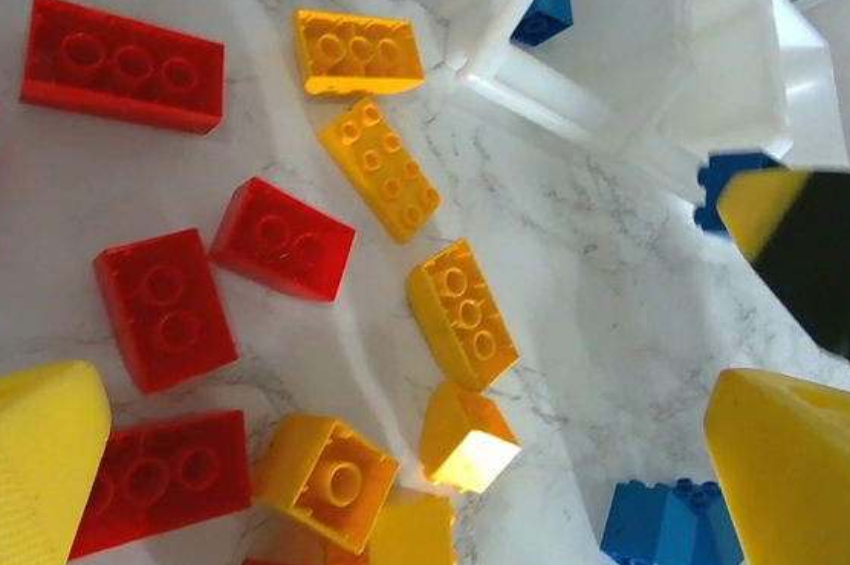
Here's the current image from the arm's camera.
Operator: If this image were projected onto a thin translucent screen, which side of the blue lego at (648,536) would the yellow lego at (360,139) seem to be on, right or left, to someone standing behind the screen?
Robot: right
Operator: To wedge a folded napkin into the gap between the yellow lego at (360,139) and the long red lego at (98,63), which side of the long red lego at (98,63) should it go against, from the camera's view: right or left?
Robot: right
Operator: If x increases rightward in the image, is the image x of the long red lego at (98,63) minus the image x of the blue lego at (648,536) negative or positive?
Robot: negative
